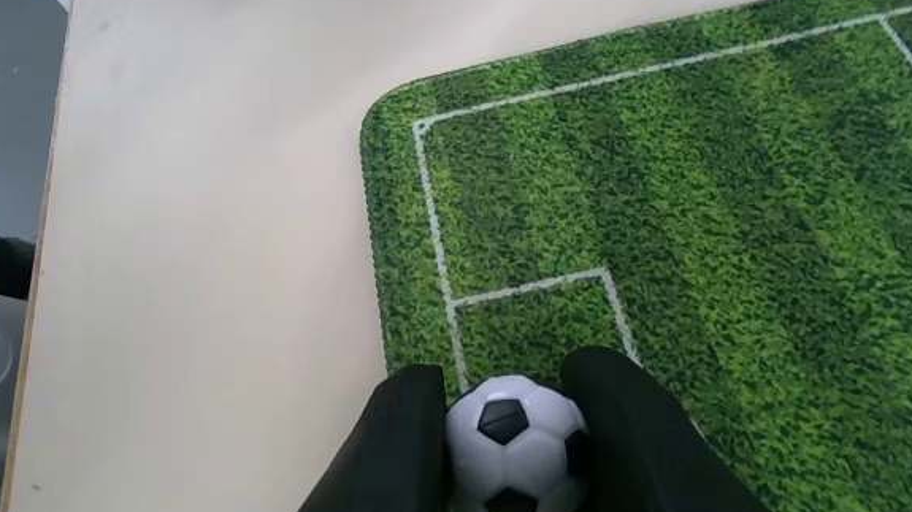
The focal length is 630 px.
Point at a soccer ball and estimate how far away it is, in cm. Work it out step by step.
Position in the image: (517, 446)
Edges: (453, 464), (588, 448)
Span in the image = sqrt((588 - 453)^2 + (464 - 448)^2) = 136 px
Physical span: about 1.7 cm
Depth = focal length * physical span / span in the image = 630 * 1.7 / 136 = 7.9 cm
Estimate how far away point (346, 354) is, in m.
0.109
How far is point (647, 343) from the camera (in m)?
0.102
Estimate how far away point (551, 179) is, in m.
0.118
